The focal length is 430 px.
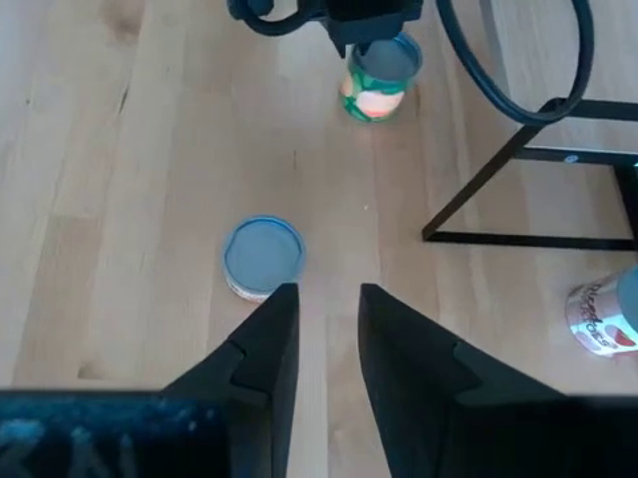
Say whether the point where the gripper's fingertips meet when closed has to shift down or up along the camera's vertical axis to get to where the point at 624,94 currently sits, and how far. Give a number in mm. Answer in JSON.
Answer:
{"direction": "up", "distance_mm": 107}

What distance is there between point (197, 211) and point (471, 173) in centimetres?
26.0

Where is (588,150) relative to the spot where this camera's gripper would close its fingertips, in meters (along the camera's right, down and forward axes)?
(0.155, -0.069, 0.150)

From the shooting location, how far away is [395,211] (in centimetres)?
39.4

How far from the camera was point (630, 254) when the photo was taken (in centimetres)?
41.7

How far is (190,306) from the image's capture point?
333 millimetres

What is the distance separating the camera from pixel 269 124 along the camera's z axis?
0.406 meters

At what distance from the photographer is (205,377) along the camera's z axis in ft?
0.196

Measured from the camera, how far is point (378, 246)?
37.9 cm

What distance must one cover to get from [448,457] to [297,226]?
1.035 ft

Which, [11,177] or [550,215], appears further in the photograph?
[550,215]

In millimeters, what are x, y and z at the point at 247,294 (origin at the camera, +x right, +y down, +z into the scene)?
(-55, 42, 320)

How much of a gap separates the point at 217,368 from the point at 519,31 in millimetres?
308

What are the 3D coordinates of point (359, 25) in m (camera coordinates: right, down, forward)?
(0.025, -0.135, 0.271)

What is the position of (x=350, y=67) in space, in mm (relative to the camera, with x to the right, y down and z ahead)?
(28, -158, 394)

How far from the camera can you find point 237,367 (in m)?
0.063

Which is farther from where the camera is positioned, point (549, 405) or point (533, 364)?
point (533, 364)

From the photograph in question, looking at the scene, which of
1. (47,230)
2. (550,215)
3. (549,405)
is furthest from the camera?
(550,215)

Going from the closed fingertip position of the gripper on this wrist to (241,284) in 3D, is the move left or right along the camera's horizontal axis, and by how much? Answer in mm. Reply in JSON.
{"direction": "left", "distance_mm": 59}

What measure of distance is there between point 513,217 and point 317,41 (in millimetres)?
266

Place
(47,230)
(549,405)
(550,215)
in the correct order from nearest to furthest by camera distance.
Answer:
(549,405), (47,230), (550,215)

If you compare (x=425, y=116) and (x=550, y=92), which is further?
(x=425, y=116)

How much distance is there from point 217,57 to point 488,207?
0.304 m

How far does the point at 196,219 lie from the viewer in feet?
1.180

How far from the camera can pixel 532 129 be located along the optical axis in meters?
0.242

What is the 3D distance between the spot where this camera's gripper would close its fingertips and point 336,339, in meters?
0.243

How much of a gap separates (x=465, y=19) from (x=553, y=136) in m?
0.305
